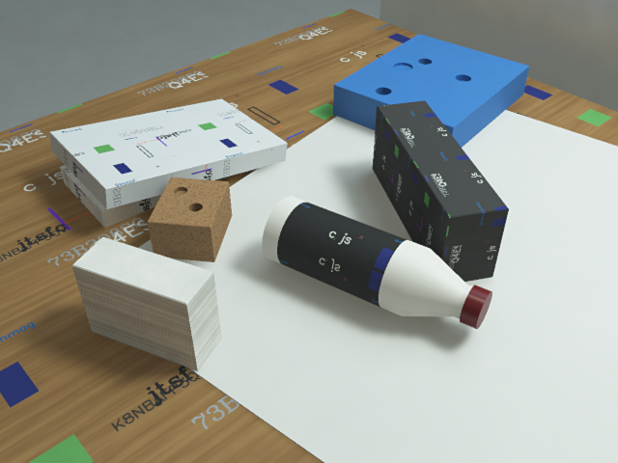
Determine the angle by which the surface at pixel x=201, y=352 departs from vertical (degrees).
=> about 0°
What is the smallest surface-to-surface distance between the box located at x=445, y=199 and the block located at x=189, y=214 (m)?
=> about 0.151 m
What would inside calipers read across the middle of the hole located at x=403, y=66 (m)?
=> about 0.023 m
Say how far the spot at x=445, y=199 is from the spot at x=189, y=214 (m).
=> about 0.211 m
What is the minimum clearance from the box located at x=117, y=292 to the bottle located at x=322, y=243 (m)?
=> about 0.078 m
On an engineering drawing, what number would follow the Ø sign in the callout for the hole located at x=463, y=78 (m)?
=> about 0.018 m
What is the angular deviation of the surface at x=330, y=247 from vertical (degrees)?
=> about 45°
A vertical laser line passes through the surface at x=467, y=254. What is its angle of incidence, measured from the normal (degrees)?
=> about 90°
